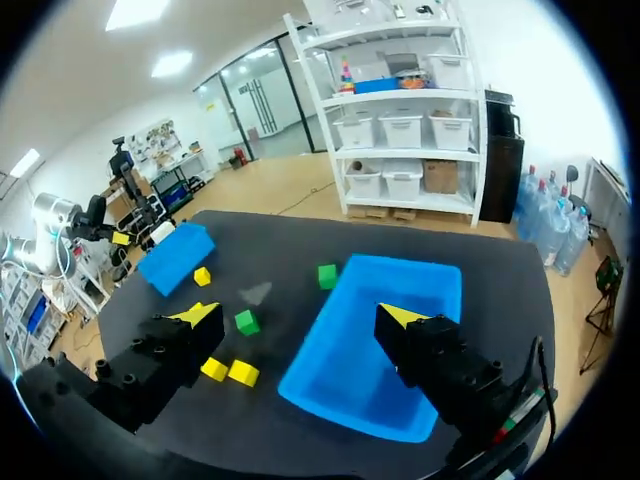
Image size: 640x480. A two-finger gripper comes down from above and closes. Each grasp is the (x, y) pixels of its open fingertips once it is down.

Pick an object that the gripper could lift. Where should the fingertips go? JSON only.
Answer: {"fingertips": [[237, 331], [262, 319]]}

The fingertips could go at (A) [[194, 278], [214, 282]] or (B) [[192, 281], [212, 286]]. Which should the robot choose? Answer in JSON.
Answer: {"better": "A", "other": "slips"}

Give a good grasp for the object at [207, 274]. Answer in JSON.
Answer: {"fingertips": [[192, 289], [217, 269]]}

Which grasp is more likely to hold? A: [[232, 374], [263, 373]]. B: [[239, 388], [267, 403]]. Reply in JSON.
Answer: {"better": "A", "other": "slips"}

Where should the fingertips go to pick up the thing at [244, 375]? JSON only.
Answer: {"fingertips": [[243, 393], [252, 357]]}

